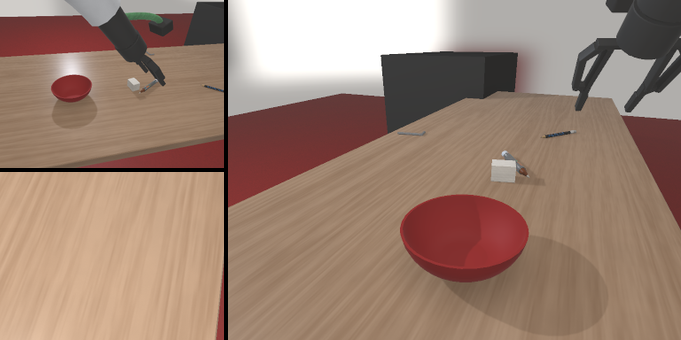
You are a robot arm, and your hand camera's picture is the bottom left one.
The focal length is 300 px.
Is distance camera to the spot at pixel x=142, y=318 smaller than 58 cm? yes
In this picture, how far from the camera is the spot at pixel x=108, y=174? About 36.3 cm from the camera.
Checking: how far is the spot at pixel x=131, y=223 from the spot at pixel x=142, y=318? Roughly 10.6 cm in a straight line.
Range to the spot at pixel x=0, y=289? Its depth is about 27.9 cm.
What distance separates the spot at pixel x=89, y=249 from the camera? 31.4 cm or so.
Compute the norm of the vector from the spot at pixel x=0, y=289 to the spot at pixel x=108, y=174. Best guess: 18.4 cm.
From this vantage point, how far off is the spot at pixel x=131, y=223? Close to 33.6 cm.
